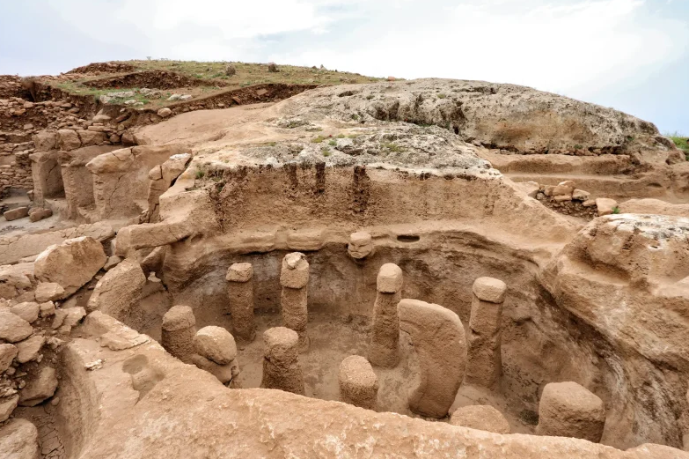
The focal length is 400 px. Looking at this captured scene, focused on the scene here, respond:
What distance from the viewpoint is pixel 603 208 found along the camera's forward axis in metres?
6.55

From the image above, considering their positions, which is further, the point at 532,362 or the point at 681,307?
the point at 532,362

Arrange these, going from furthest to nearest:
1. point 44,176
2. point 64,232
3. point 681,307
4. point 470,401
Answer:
1. point 44,176
2. point 64,232
3. point 470,401
4. point 681,307

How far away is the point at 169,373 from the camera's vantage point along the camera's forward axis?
352 centimetres

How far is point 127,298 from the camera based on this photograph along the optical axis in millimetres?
5448

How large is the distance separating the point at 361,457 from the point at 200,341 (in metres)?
2.43

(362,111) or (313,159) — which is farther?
(362,111)

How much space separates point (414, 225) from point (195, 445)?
508 centimetres

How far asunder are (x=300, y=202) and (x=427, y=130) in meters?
3.33

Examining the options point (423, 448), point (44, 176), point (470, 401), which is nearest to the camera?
point (423, 448)

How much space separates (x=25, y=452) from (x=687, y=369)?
5.60 meters

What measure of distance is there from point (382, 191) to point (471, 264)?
1.97m

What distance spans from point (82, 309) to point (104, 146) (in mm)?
8345

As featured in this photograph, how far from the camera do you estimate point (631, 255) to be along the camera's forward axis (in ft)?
14.1

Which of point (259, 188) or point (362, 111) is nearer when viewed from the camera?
point (259, 188)

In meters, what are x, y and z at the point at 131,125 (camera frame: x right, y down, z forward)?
(-6.56, -3.20, 12.39)

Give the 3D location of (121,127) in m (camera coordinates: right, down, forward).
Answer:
(-6.68, -3.06, 12.05)

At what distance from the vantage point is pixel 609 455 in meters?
2.62

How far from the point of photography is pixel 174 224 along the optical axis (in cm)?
605

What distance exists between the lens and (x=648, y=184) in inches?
367

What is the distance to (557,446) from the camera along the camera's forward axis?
104 inches

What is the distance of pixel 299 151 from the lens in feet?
24.5

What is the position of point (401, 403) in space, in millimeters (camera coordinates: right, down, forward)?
(815, 2475, 5719)
